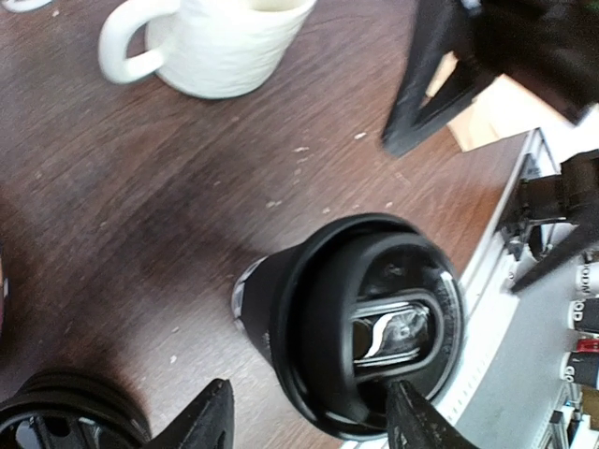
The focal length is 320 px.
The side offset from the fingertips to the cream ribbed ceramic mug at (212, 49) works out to 5.5cm to the left.
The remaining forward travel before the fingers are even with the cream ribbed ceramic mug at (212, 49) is 11.4cm.
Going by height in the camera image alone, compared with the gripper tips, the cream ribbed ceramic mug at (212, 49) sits higher.
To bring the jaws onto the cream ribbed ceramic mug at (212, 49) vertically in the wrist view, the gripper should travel 11.9cm up.
